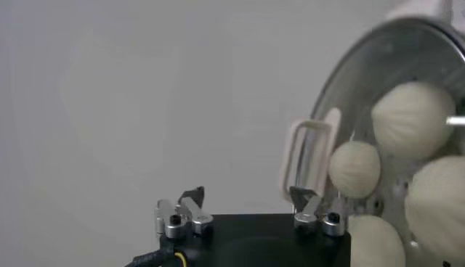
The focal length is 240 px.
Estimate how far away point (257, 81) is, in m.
0.537
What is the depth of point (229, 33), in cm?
52.9
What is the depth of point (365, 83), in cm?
29.6
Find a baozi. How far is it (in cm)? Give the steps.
Pixel: (354, 170)
Edge pixels: (354, 141), (354, 197)
Size in the image = 197 − 141 = 56 px
True size ≈ 7.3 cm
Depth = focal length × true size / size in the image = 240 × 7.3 / 56 = 31.3 cm
